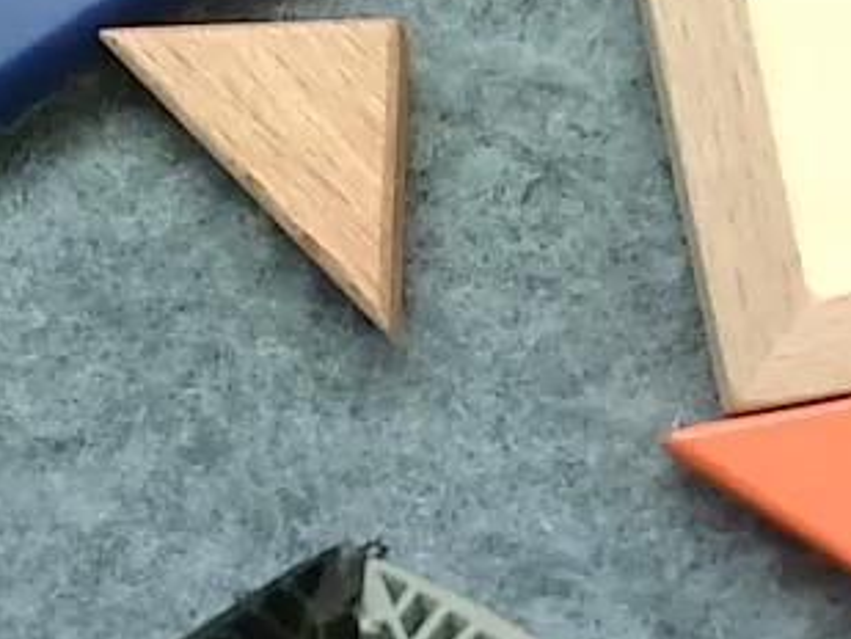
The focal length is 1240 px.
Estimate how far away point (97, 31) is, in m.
0.138
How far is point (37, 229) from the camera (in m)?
0.146
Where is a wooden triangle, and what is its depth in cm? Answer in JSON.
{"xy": [293, 103], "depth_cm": 13.3}
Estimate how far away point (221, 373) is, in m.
0.141
